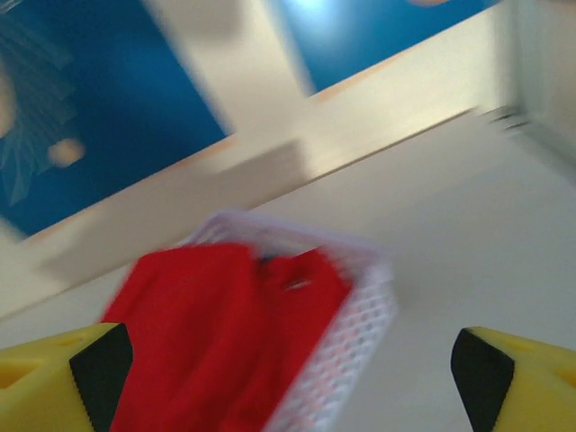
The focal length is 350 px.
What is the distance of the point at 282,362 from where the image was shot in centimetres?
27.7

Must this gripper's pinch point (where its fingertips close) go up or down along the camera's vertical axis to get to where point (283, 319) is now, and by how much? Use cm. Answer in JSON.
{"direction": "down", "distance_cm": 5.7}

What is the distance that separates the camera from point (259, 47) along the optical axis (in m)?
0.445

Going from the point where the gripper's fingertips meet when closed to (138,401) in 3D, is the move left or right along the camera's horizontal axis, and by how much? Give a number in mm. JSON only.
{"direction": "left", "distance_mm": 112}

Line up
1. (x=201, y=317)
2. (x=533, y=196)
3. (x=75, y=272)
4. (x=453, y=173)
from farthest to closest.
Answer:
(x=75, y=272) → (x=453, y=173) → (x=533, y=196) → (x=201, y=317)

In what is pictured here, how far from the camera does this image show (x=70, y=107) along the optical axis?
46.7cm

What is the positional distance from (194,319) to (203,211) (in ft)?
0.982

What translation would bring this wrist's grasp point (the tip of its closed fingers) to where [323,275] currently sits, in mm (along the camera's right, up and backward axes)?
(32, -21, -227)

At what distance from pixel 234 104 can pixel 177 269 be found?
237 millimetres

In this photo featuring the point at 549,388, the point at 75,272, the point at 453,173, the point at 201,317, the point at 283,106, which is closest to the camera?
the point at 549,388

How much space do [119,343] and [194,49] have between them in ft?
1.411

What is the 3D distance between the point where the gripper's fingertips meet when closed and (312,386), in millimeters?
193

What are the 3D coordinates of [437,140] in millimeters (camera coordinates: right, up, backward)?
(213, 106, -494)

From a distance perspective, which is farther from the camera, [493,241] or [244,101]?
[244,101]

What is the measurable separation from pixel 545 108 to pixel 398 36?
0.678 feet

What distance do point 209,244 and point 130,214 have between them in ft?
0.784

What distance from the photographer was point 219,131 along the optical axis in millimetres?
508

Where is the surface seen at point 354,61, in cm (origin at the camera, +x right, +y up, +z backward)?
(9.0, 20.4, -46.6)

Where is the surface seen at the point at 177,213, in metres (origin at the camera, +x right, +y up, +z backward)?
(-0.180, 0.004, -0.585)

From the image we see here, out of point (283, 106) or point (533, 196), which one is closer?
point (533, 196)

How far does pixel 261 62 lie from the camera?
45.6 centimetres

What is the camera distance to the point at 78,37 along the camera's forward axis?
1.375 ft

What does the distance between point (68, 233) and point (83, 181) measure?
114mm

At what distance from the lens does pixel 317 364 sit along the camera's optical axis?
10.15 inches

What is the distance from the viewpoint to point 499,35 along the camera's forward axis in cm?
45.4

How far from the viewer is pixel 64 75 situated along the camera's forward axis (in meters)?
0.443

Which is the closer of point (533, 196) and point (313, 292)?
point (313, 292)
